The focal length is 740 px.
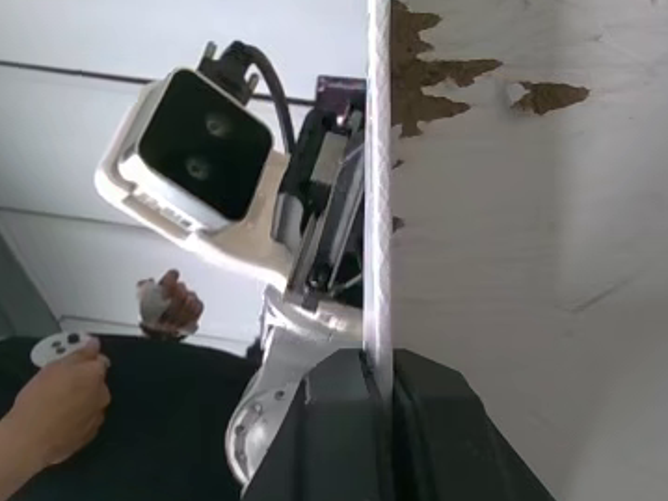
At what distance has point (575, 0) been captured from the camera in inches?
4.69

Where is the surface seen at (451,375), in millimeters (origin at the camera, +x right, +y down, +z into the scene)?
(13, 14, 84)

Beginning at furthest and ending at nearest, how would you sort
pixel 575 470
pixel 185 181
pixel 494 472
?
pixel 185 181, pixel 575 470, pixel 494 472

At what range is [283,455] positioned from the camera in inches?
2.86

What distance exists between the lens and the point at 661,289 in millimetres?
112

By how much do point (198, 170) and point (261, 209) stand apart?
24 mm

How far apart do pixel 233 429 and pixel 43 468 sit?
58.8 cm

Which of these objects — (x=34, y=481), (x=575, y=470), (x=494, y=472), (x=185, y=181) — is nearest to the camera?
(x=494, y=472)

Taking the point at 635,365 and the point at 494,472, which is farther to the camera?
the point at 635,365

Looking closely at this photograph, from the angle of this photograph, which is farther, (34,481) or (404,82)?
(34,481)

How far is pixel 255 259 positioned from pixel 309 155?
0.039 meters

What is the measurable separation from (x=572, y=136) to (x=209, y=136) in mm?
150

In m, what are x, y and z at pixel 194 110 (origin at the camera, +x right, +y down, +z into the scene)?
(-0.046, -0.046, 0.245)

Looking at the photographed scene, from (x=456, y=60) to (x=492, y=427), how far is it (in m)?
0.065

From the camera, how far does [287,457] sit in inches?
2.84

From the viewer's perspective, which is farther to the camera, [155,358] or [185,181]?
[155,358]

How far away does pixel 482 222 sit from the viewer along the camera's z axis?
0.374 feet

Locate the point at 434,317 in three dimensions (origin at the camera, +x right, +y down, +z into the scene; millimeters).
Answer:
(15, 10, 111)

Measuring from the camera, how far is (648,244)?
114 mm

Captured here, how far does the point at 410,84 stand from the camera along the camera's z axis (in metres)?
0.117

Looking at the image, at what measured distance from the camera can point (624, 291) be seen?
11.2cm

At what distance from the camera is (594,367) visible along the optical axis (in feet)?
0.366

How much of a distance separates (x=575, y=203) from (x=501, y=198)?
1.2 centimetres
